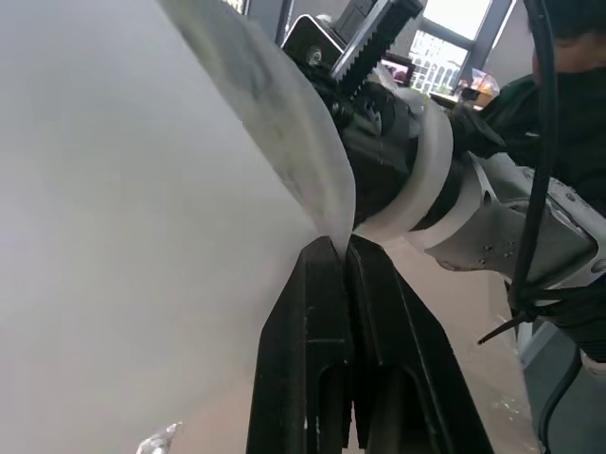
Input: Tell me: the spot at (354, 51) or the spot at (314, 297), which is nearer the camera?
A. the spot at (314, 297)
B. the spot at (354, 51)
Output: A. the spot at (314, 297)
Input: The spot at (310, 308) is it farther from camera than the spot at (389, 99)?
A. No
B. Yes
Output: A. No
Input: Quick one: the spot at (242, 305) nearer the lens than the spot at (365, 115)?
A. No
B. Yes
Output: B. Yes
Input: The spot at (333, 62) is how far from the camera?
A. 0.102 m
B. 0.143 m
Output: B. 0.143 m
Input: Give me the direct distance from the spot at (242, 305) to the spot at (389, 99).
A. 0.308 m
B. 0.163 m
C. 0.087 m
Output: C. 0.087 m
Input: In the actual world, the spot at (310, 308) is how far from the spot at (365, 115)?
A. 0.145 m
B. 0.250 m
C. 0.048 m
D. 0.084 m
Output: D. 0.084 m
